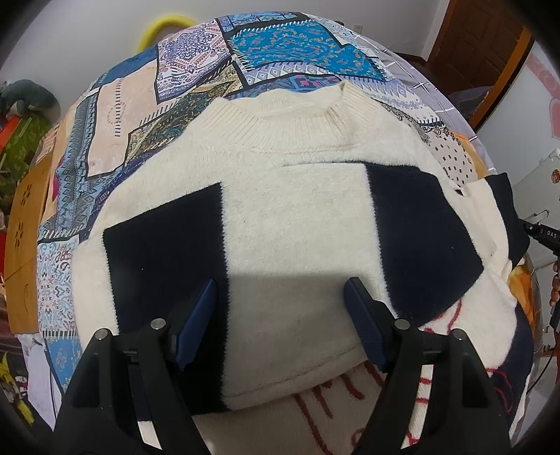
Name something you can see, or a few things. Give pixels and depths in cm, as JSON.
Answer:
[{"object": "cream-and-navy sweater", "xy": [298, 217], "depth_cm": 12.3}]

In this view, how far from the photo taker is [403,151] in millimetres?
173

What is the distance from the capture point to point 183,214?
12.8cm

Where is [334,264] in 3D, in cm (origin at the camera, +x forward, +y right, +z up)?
(11.3, 2.9, -2.1)

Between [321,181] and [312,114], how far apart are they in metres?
0.070

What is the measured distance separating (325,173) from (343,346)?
10.6 cm

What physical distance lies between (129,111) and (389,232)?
1.586ft

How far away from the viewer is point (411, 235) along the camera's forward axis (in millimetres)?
128

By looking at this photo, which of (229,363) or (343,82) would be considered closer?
(229,363)

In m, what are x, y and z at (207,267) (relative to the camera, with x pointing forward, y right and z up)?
(0.116, -0.042, -0.024)

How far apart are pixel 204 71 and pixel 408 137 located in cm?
36.5

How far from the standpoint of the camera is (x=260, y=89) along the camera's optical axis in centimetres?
22.1

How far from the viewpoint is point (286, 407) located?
7.8 cm

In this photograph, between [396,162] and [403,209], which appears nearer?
[403,209]

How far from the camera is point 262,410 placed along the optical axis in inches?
3.07

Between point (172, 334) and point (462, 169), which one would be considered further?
point (462, 169)

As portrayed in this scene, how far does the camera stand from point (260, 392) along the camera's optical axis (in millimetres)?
83

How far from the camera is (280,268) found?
112 mm
